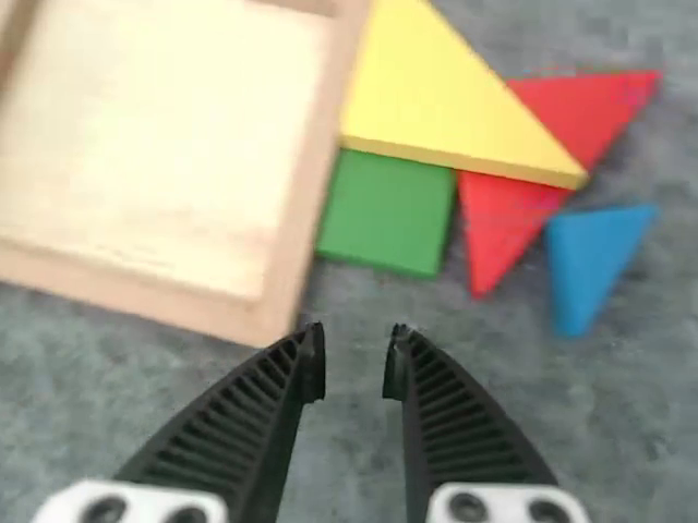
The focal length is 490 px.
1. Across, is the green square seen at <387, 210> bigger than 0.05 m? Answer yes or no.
No.
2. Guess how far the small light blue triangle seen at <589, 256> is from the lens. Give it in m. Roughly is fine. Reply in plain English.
The small light blue triangle seen at <589, 256> appears at a camera distance of 0.14 m.
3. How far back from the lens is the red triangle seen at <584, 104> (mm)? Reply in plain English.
The red triangle seen at <584, 104> appears at a camera distance of 157 mm.
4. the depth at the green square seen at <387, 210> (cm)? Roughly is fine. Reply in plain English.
Seen from the camera, the green square seen at <387, 210> lies at a depth of 15 cm.
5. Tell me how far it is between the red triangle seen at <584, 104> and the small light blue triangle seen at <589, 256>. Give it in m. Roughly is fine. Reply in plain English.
As the crow flies, the red triangle seen at <584, 104> to the small light blue triangle seen at <589, 256> is 0.05 m.
